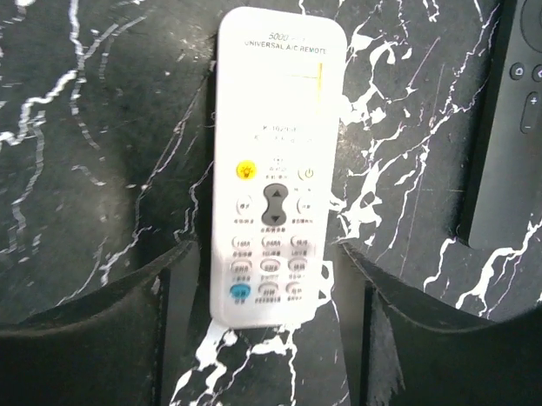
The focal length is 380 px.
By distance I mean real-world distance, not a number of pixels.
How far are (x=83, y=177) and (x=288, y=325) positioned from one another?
0.12 meters

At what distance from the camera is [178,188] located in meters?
0.17

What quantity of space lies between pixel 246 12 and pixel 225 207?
7.2 cm

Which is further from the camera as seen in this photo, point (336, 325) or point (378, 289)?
point (336, 325)

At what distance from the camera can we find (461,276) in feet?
0.71

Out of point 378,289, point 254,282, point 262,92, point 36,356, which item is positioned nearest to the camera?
point 36,356

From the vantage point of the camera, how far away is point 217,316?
0.545 feet

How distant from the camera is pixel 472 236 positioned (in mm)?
195

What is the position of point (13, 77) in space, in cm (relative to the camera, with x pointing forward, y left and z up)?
(14.3, 9.6, 4.7)

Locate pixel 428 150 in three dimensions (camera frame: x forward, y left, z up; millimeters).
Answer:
(188, -80, 26)

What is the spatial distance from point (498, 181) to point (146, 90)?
0.571ft

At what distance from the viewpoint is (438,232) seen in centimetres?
20.4

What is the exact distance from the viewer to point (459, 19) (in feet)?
0.57

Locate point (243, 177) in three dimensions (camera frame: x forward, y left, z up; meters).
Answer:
(0.149, 0.011, 0.010)

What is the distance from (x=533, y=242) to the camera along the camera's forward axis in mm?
221

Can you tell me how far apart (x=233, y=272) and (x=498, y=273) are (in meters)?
0.17

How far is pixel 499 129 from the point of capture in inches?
7.07

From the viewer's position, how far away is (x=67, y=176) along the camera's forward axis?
15.7 cm

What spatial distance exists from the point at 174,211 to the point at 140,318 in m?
0.09

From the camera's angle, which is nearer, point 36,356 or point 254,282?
point 36,356

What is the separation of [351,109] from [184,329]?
118mm

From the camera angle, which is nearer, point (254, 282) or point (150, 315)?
point (150, 315)

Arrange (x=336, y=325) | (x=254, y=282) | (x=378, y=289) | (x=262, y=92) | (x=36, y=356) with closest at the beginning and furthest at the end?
1. (x=36, y=356)
2. (x=378, y=289)
3. (x=262, y=92)
4. (x=254, y=282)
5. (x=336, y=325)
